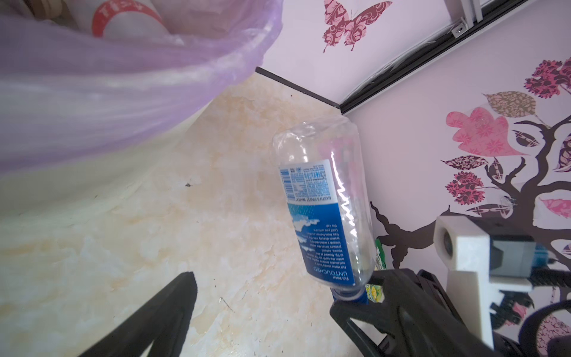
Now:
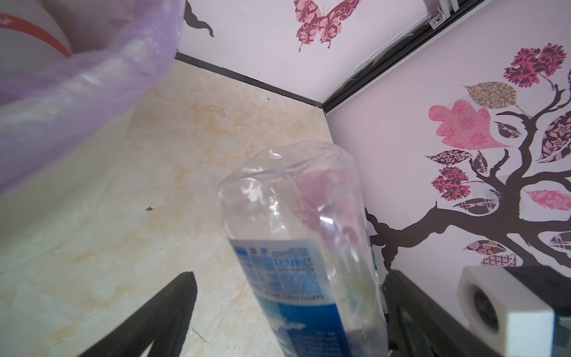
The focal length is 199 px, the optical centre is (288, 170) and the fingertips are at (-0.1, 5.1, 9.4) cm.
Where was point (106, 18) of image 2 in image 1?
[186, 10]
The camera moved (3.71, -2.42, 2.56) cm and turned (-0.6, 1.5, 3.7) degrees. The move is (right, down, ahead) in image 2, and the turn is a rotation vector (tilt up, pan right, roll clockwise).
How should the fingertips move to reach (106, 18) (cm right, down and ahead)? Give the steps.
In image 1: (186, 10)
Lens distortion: small
With the camera's turn undone = (186, 10) rotated by (0.6, -1.5, -3.7) degrees = (168, 11)
Shift in x = 168 − 106 = 62 px
Pixels from centre = 168 − 288 = -120 px
Depth = (focal length × move right − pixels from centre × move ahead) ÷ shift = (199 × 3.71 − (-120) × 2.56) ÷ 62 = (738.29 − (-307.2)) ÷ 62 = 1045.49 ÷ 62 = 16.9 cm
Right of the camera ≈ -15.6 cm
Down from the camera ≈ -12.0 cm
Offset = (right, down, depth) − fingertips = (-15.6, -12.0, 16.9) − (-0.1, 5.1, 9.4) = (-15.5, -17.1, 7.5) cm
If I closed now, would that point be between the fingertips? no
